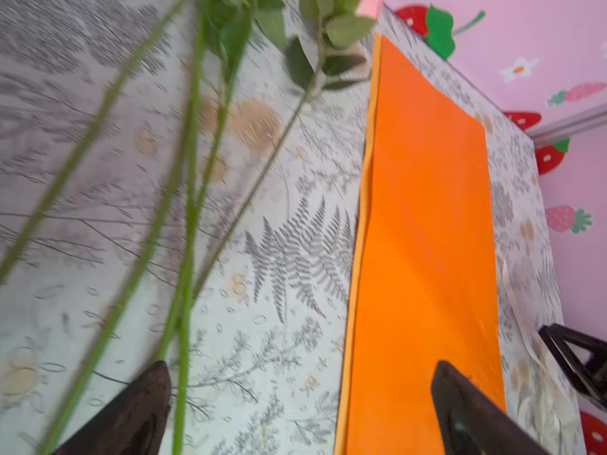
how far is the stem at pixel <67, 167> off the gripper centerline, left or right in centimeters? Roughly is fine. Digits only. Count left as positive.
+13

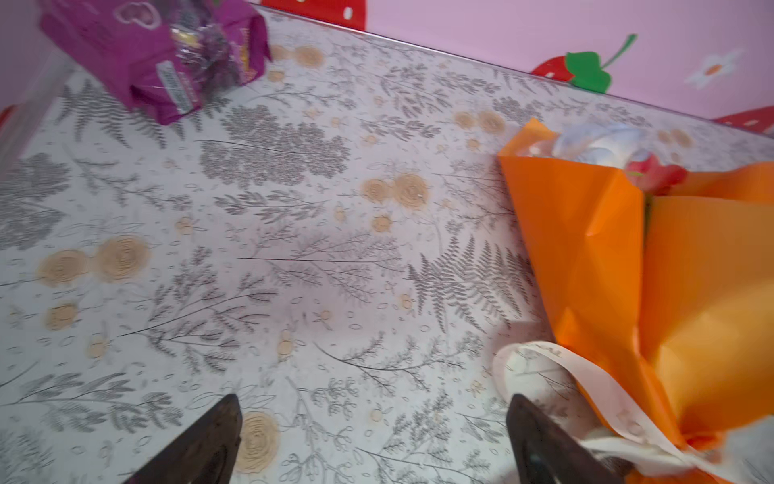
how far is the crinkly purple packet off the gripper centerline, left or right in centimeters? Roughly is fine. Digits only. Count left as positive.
+19

